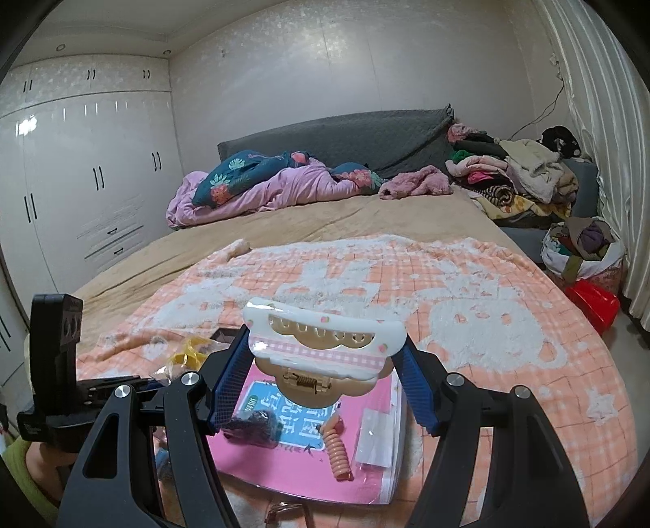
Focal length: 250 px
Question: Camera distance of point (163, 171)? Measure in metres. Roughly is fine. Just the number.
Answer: 2.2

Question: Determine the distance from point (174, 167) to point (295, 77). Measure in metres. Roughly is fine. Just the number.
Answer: 1.7

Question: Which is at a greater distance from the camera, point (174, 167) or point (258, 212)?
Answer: point (174, 167)

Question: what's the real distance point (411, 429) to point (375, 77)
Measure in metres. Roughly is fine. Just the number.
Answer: 2.3

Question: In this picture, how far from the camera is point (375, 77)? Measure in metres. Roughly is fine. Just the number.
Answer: 1.6

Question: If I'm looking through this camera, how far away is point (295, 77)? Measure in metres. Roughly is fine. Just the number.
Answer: 1.8

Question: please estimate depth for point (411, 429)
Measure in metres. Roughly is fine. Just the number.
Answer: 0.2

